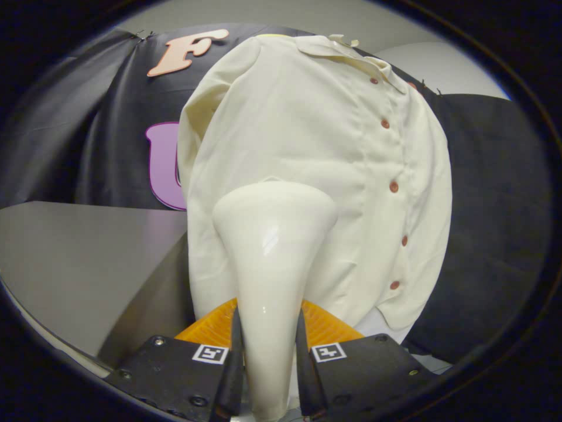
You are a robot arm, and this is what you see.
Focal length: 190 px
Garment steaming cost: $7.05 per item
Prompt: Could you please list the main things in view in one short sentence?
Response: In view are a cream shirt with brown buttons, a glossy white flared object in a gripper, two decorative letters, and a dark backdrop.

Prompt: Along the viewing direction, how far away is the point at [348, 203] (cm)?
Response: 19.1 centimeters

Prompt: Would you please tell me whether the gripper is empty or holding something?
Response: The gripper is holding something between its jaws.

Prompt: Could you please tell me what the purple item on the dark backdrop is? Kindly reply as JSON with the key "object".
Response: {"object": "letter U"}

Prompt: Estimate the distance from the camera to the shirt located at [314, 152]. In cm, please.
Response: 18.1 centimeters

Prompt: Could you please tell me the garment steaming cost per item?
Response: The garment steaming cost is $7.05 per item.

Prompt: How far away does the point at [413, 306] sit from the point where this was shot (cm)?
Response: 23.5 centimeters

Prompt: Does the point at [411, 251] appear deeper in the image than the point at [383, 141]?
Response: Yes

